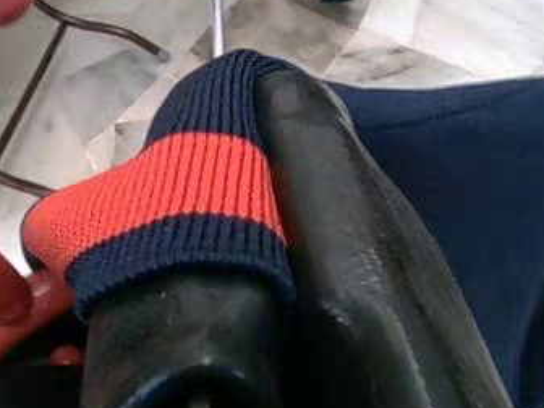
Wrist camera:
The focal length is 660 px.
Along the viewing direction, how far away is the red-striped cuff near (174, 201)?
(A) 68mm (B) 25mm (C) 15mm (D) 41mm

A

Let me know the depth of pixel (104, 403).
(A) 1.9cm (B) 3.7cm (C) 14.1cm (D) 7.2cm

D

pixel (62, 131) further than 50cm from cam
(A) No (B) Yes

B

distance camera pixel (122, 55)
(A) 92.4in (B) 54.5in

B

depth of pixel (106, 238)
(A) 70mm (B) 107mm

A

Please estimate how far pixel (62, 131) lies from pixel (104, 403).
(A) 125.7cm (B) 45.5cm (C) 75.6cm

A

